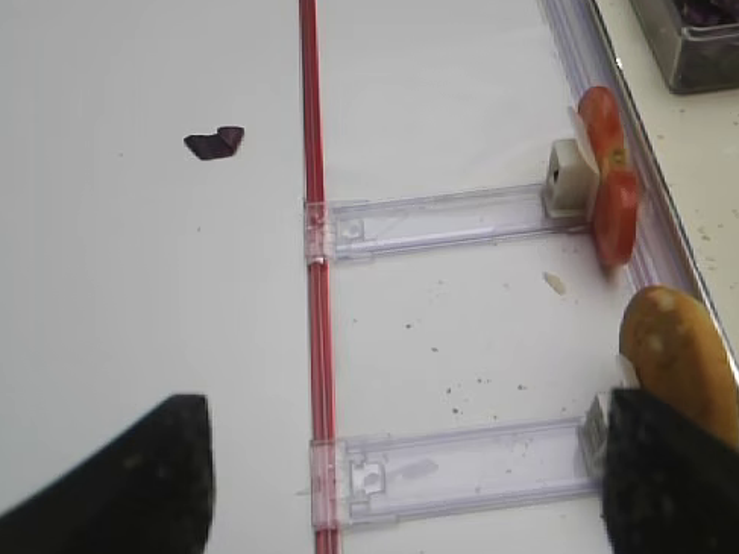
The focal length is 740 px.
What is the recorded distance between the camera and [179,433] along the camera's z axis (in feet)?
0.348

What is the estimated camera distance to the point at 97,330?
0.394 metres

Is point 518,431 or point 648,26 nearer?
point 518,431

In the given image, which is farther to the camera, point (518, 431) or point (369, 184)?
point (369, 184)

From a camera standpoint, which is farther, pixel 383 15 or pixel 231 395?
pixel 383 15

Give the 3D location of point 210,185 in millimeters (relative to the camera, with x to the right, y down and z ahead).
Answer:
(-93, -53, 440)

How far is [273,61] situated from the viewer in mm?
495

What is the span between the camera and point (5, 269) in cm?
42.2

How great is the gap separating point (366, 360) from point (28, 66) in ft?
1.082

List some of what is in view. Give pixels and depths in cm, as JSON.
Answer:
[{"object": "tray stand tomato slices", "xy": [607, 193], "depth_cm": 34.8}]

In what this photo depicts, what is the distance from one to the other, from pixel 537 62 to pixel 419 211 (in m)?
0.139

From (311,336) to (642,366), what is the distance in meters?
0.162

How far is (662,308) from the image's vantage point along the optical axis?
275 millimetres

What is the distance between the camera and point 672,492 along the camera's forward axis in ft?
0.302

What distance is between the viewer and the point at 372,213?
1.366 ft

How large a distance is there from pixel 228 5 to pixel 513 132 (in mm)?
233

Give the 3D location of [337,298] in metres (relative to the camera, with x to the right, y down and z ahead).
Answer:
(-0.017, 0.011, 0.388)

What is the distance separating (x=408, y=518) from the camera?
0.323 m
